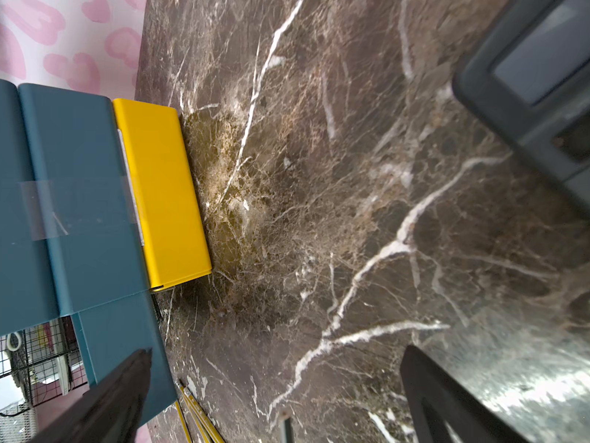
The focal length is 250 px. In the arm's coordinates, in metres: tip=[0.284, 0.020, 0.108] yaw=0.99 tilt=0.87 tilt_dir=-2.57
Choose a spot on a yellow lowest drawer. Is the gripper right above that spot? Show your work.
Yellow lowest drawer: pixel (176, 253)
Spot straight below the gripper: (384, 290)
Offset right in the image ≈ -0.201 m
Offset up in the image ≈ -0.007 m, ignoring height (the point only appears above the landing spot because of the viewpoint)
Image right, in the arm's axes = (cos(yaw), sin(yaw)) = (cos(0.99), sin(0.99)) = (0.549, 0.836)
Image up, in the arm's axes = (-sin(yaw), cos(yaw)) = (-0.836, 0.549)
Move = offset right · image right + offset up · image up = -0.201 · (0.549, 0.836) + (-0.007) · (-0.836, 0.549) = (-0.104, -0.172) m
Goal = tip + move = (0.284, 0.020) + (-0.104, -0.172) = (0.180, -0.152) m
Distance to move = √((-0.104)² + (-0.172)²) = 0.201 m
Lined up (within 0.02 m)? 0.201 ≥ 0.02, so no
